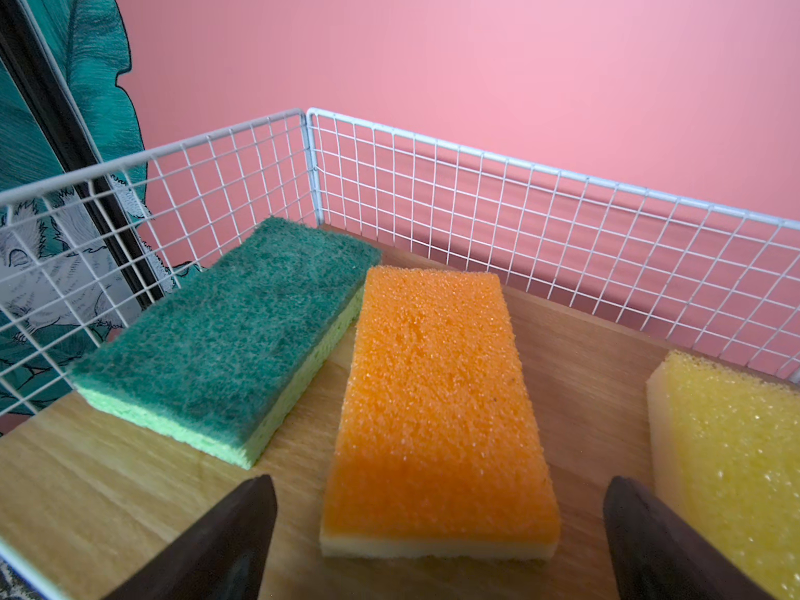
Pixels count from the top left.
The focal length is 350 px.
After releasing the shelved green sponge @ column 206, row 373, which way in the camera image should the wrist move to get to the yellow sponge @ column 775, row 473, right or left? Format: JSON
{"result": "right"}
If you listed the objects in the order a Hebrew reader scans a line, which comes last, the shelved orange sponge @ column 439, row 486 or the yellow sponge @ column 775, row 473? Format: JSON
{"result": "the shelved orange sponge"}
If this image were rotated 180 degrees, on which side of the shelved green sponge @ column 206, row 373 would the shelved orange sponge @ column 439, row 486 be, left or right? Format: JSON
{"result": "left"}
